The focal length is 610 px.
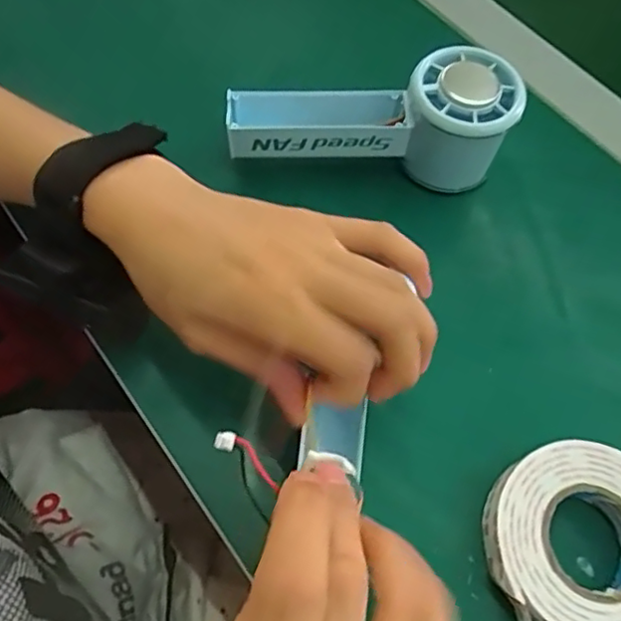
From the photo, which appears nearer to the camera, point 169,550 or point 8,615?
point 8,615

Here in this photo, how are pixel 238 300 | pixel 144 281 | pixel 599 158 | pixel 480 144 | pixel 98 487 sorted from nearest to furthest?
1. pixel 238 300
2. pixel 144 281
3. pixel 480 144
4. pixel 599 158
5. pixel 98 487

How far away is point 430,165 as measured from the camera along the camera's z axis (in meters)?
0.325

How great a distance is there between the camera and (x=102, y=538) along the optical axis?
1.345 ft

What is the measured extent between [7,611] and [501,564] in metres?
0.185

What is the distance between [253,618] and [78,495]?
11.94 inches

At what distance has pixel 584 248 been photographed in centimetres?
33.2

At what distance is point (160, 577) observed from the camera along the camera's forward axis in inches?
17.39

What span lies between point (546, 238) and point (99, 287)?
9.19 inches

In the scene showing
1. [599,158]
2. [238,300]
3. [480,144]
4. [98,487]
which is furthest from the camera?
[98,487]

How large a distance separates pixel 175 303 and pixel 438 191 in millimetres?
177

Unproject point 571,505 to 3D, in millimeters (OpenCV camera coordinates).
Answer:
(115, 85, 281)

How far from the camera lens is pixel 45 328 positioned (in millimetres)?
823

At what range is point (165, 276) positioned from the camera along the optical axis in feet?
0.762

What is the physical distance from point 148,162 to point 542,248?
212mm

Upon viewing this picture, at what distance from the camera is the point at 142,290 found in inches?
9.49

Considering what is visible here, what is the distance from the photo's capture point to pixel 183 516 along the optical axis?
1.489 ft

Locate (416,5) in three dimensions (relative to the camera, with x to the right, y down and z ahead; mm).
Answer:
(71, -206, 398)

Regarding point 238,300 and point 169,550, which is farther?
point 169,550

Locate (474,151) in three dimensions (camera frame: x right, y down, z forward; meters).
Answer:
(0.082, -0.080, 0.303)

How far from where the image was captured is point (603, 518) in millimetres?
278

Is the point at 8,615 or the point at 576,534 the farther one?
the point at 576,534

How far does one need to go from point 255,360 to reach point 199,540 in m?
0.264
